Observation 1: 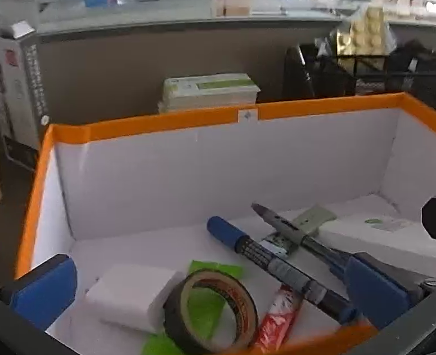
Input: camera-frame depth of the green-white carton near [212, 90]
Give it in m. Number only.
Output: 0.422
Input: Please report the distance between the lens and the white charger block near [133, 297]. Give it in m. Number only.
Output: 0.235
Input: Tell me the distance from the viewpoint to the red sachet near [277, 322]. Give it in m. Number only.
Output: 0.249
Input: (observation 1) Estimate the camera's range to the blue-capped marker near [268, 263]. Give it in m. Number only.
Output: 0.284
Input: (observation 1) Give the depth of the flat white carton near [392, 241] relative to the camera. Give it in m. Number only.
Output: 0.255
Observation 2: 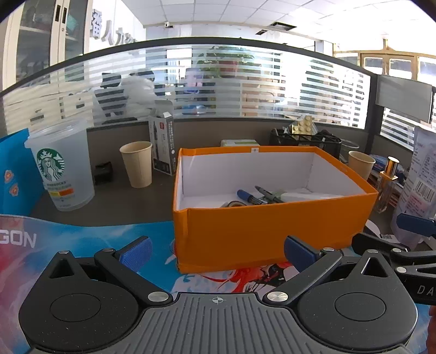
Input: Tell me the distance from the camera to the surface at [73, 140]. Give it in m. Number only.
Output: 0.315
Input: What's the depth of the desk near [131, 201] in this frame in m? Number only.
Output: 0.398
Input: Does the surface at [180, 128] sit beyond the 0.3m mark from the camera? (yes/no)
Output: yes
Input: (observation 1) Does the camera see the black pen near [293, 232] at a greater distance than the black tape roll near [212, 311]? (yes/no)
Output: yes
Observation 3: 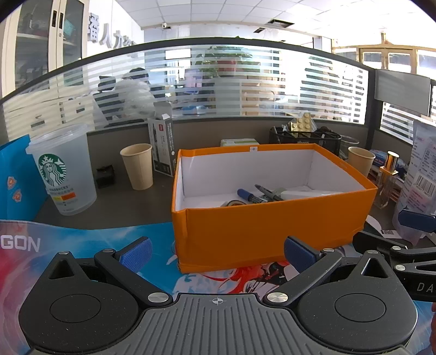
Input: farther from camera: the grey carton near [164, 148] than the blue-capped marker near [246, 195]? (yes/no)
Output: yes
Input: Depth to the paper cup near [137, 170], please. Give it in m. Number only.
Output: 0.424
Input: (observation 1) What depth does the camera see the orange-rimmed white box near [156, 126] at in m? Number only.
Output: 0.286
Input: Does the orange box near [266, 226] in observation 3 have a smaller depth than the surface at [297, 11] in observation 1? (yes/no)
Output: yes
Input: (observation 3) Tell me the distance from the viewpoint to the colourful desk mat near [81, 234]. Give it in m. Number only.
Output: 0.306
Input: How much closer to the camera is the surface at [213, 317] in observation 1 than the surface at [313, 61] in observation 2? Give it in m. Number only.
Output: 0.203
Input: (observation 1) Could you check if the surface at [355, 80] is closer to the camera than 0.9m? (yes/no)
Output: yes
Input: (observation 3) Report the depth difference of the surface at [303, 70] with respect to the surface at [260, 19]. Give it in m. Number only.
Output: -2.845
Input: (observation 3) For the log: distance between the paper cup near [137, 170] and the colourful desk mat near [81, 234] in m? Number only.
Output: 0.187
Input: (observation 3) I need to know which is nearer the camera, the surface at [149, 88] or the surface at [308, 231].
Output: surface at [308, 231]
